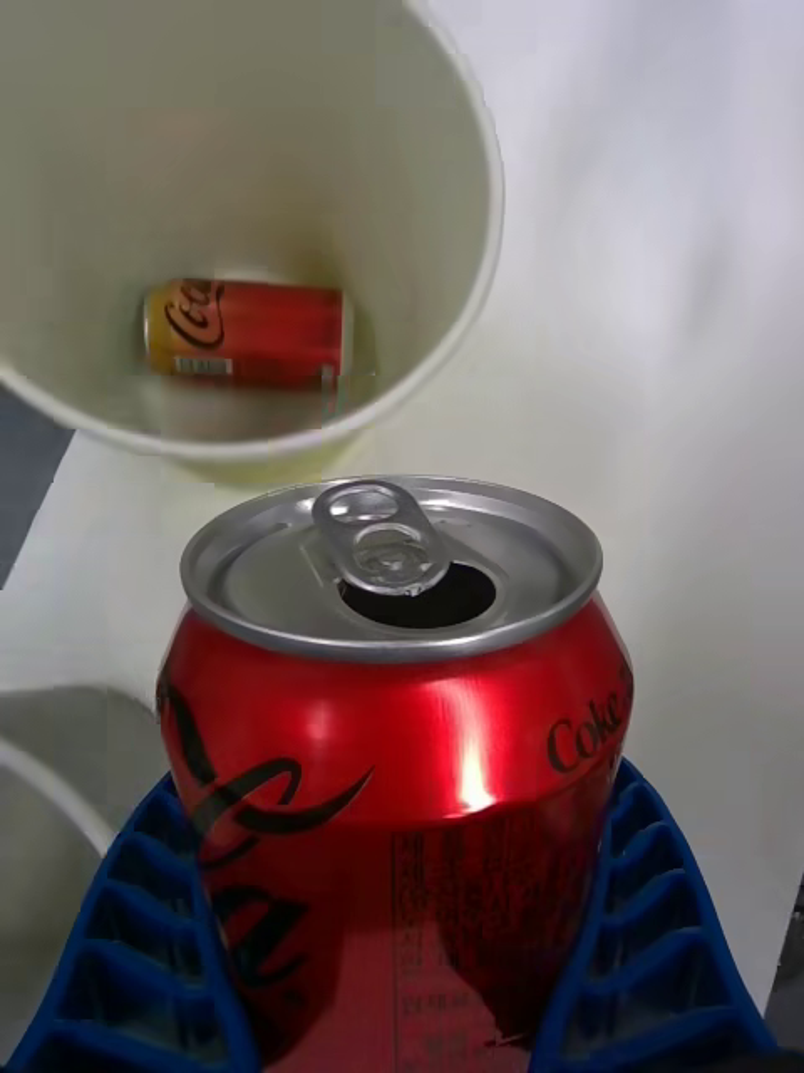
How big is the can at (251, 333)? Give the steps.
Real size ~ 12.6 cm
Endpoints: (144, 325), (350, 341)
Apparent size = sqrt((350 - 144)**2 + (341 - 325)**2) = 207 px
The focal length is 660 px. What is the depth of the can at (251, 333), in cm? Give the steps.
Depth = focal length * real size / apparent size = 660 * 12.6 / 207 = 40.2 cm
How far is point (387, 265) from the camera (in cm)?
37.8
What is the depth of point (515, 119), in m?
0.517
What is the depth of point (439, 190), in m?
0.292
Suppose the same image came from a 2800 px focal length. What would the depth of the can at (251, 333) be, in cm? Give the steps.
Depth = focal length * real size / apparent size = 2800 * 12.6 / 207 = 170.4 cm
